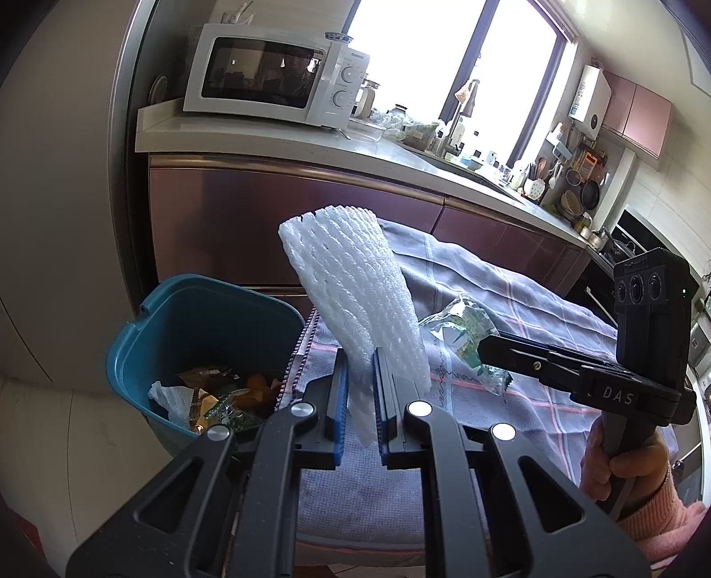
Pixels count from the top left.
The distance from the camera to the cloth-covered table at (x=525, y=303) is 0.431m.
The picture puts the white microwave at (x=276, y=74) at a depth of 0.499m.
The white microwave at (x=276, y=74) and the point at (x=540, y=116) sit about 1.823m from each other.
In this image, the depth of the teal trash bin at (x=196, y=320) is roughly 0.322m.
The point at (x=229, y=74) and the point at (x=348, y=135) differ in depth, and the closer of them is the point at (x=229, y=74).
